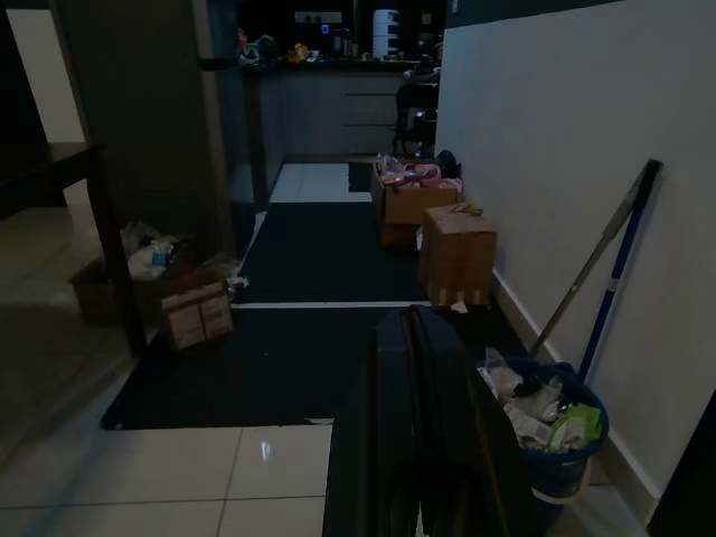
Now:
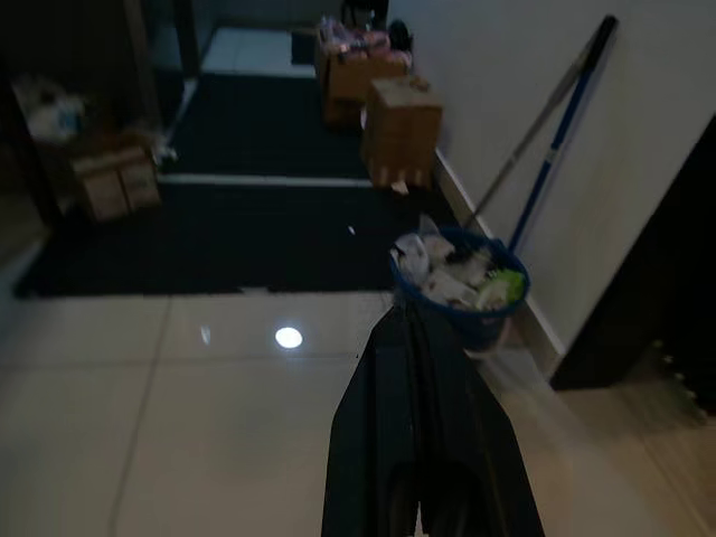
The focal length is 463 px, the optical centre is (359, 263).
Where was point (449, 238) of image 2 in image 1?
[516, 369]
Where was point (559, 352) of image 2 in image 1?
[655, 496]
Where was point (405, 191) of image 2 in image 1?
[464, 311]
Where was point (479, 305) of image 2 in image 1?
[555, 444]
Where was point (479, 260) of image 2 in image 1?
[549, 392]
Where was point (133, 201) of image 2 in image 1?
[209, 330]
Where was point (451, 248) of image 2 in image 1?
[519, 380]
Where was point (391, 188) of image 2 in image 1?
[450, 308]
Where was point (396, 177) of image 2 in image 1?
[455, 298]
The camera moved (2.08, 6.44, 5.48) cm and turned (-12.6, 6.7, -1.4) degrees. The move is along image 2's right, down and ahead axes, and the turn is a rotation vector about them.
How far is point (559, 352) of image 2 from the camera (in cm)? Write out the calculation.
In image 1: (655, 496)
Lens distortion: small
Without the rotation = (655, 496) rotated by (12.6, -6.7, 1.4) degrees = (561, 375)
Shift in y = 375 − 352 = 23 px
Pixels from centre = 375 − 263 = 112 px
Depth = (focal length × move down − pixels from centre × move ahead) / shift = (463 × 6.44 − 112 × 5.48) / 23 = (2981.72 − 613.76) / 23 = 2367.96 / 23 = 103.0 cm
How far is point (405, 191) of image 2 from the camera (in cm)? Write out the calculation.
In image 1: (464, 311)
Lens distortion: small
Without the rotation = (464, 311) rotated by (12.6, -6.7, 1.4) degrees = (408, 211)
Shift in y = 211 − 191 = 20 px
Pixels from centre = 211 − 263 = -52 px
Depth = (focal length × move down − pixels from centre × move ahead) / shift = (463 × 6.44 − (-52) × 5.48) / 20 = (2981.72 − (-284.96)) / 20 = 3266.68 / 20 = 163.3 cm
